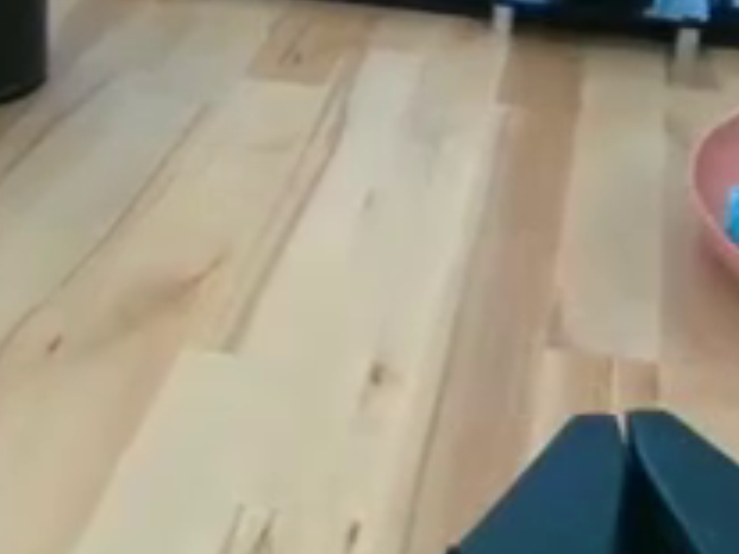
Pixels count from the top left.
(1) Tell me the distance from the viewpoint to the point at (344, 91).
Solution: Around 0.624 m
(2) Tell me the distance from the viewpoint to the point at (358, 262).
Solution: Around 0.498 m
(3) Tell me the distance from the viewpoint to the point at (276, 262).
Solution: Around 0.498 m
